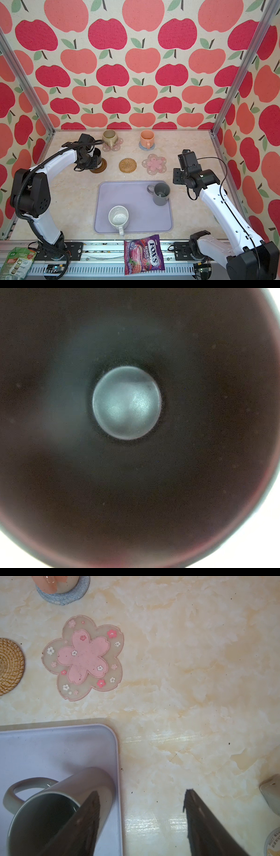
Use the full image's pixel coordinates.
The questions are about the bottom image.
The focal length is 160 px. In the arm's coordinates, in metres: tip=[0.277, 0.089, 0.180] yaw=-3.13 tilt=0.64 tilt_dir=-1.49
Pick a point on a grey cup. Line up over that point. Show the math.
Grey cup: pixel (51, 813)
Going straight down, the gripper lands at: (145, 761)
Error right in the picture ≈ -0.119 m
Error up in the picture ≈ -0.053 m
Picture right, in the arm's axes = (cos(yaw), sin(yaw)) = (cos(-3.13), sin(-3.13)) = (-1.000, -0.012)
Picture up, in the arm's axes = (-sin(yaw), cos(yaw)) = (0.012, -1.000)
Move = error right × picture right + error up × picture up = -0.119 × (-1.000, -0.012) + (-0.053) × (0.012, -1.000) = (0.118, 0.054) m
New position = tip + move = (0.277, 0.089) + (0.118, 0.054) = (0.395, 0.143) m
Length of the move = √(0.118² + 0.054²) = 0.130 m
Already lined up (within 0.02 m)? 0.130 ≥ 0.02, so no
